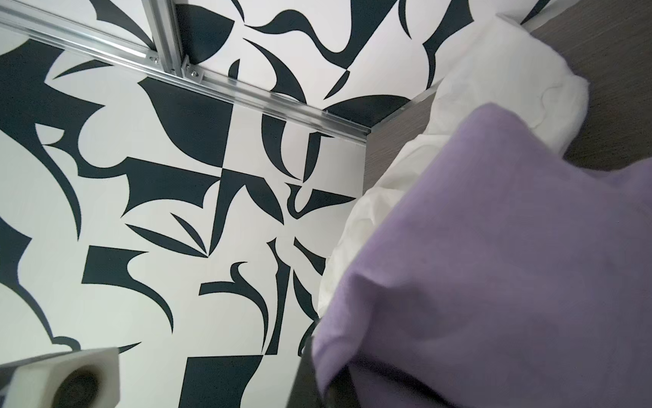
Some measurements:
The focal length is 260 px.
Estimate the distance between the camera and the surface at x=410, y=84. No need to be exact. Write numbers in words.
forty-five centimetres
Measure the surface at x=420, y=40 to the surface at x=339, y=181, straight line. No need to be exact. Write numbers in words.
thirty-one centimetres
Straight-line distance, the surface at x=248, y=96 to the surface at x=410, y=84? No need to be exact. Write numbers in words.
thirty-two centimetres
Quick one: depth of the surface at x=420, y=40? No need to be exact. Write numbers in words.
thirty-six centimetres
Give me the depth of the surface at x=248, y=96. No need to be exact. Write numbers in words.
fifty-two centimetres
In this picture, how far from the camera is the surface at x=587, y=6? No need to be exact. Write numbers in words.
twenty-four centimetres
distance camera the surface at x=339, y=181
No need to be exact. Write numbers in words.
sixty-one centimetres
